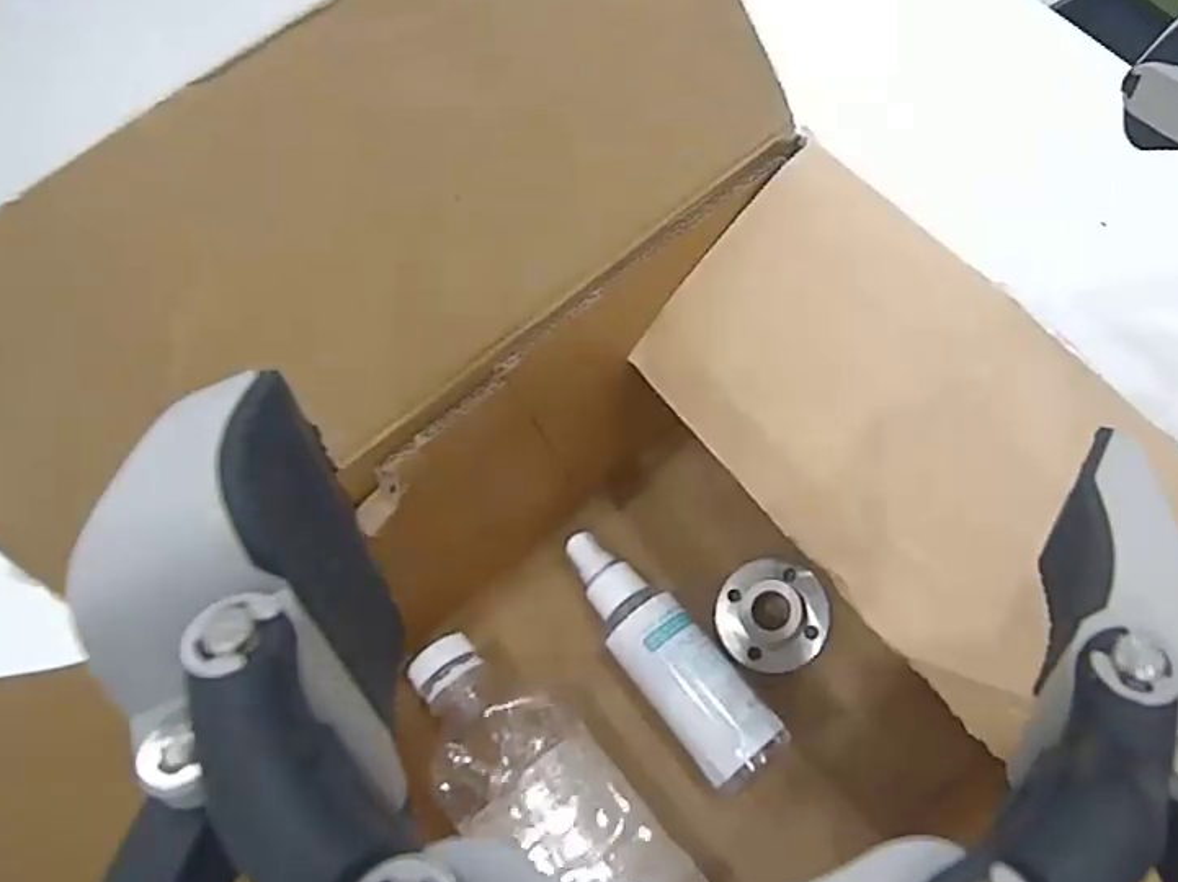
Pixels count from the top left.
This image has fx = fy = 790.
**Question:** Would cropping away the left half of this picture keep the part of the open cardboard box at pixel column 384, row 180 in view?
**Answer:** no

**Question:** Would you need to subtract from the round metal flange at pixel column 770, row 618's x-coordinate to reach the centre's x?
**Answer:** yes

